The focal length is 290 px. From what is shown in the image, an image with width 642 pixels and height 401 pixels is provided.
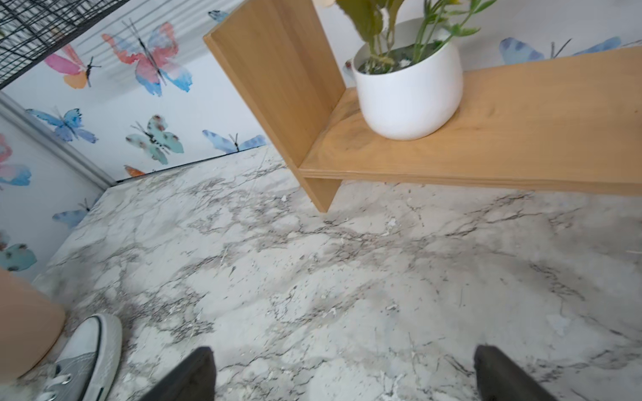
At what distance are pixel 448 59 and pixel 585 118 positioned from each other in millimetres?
114

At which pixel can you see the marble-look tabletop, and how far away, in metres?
(369, 281), 0.292 metres

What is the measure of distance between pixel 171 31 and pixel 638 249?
632mm

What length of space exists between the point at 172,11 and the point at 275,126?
0.31 metres

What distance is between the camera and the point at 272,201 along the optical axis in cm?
44.4

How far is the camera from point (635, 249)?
0.684ft

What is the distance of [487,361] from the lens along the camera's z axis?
3.46 inches

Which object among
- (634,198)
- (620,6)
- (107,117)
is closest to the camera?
(634,198)

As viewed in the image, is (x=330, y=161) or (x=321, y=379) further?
(x=330, y=161)

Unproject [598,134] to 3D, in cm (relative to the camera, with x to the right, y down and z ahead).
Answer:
(20.5, -4.5, 19.9)

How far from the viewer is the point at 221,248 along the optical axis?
0.43 meters

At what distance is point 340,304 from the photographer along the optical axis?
290 millimetres

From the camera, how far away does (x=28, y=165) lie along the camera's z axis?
0.70 meters

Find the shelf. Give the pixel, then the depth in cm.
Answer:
(567, 128), 21.3 cm

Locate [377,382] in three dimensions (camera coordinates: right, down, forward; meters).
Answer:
(0.048, 0.142, 0.233)

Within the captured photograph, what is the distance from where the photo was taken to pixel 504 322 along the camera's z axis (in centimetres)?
21.8

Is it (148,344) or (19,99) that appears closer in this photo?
(148,344)

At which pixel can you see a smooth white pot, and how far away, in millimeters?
[409,92], 235 millimeters

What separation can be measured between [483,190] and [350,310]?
0.603ft

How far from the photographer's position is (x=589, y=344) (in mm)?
188
